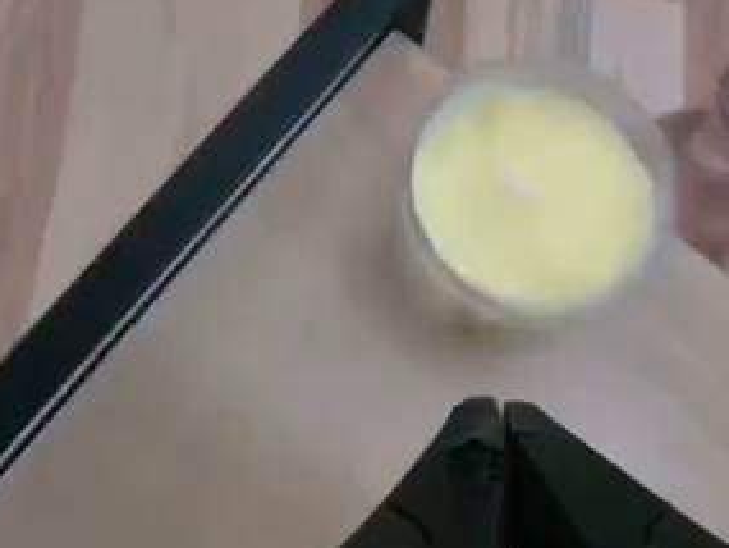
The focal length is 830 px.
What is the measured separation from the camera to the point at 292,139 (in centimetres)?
19.6

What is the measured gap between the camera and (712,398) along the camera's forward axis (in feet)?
0.621

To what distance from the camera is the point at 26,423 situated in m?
0.150

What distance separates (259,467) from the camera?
0.594 feet

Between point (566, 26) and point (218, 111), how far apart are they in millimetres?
162

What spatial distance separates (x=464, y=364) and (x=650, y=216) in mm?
55

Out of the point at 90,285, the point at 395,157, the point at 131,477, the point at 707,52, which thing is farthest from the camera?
the point at 707,52

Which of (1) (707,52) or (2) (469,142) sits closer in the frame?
(2) (469,142)

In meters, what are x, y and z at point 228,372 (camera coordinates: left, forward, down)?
(0.030, 0.186, 0.022)

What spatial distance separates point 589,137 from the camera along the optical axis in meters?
0.162

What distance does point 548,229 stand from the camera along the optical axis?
6.18 inches

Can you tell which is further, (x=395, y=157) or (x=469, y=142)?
(x=395, y=157)

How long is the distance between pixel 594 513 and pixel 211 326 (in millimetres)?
129

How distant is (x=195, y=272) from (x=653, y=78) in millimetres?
265

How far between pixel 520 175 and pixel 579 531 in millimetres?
101

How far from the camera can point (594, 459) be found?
0.084 m

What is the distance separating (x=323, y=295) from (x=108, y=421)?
54 millimetres

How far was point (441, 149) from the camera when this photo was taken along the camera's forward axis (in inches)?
6.32

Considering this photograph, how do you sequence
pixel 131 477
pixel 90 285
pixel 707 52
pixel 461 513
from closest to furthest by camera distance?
pixel 461 513 < pixel 90 285 < pixel 131 477 < pixel 707 52

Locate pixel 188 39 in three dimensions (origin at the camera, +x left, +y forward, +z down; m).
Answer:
(0.076, 0.371, -0.102)

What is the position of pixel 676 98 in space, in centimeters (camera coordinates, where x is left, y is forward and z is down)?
(-14.2, 37.1, -8.0)

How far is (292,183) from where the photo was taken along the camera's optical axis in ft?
0.646
